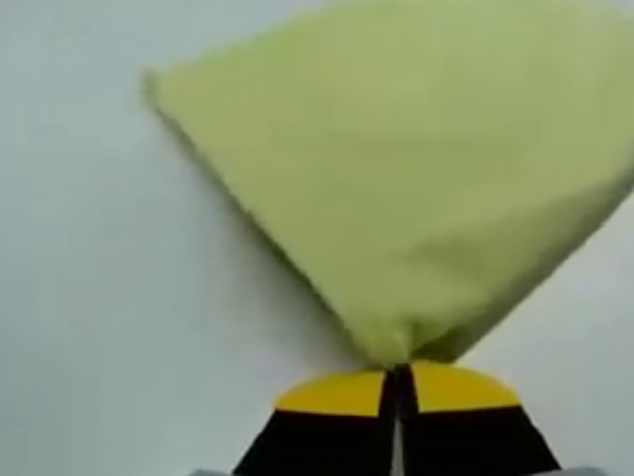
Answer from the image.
Q1. Would the yellow garment located at <433, 146> be more than 0.4 m from the camera in this shot? Return a boolean.
A1. False

Q2. I want to know how far point <461, 133> is from the yellow garment located at <433, 146>. Tell me briefly.
A2. Around 0.017 m.

Q3. Point <269, 11>: more than 0.1 m from the lens or not? Return a boolean.
A3. True

Q4. What distance separates point <351, 228> from the camera? Tell me briefly.
A4. Roughly 0.153 m from the viewpoint.

Q5. Which is closer to where the photo was taken from, point <531, 55> or point <461, 133>? Answer in a sentence.
A5. Point <461, 133> is nearer.

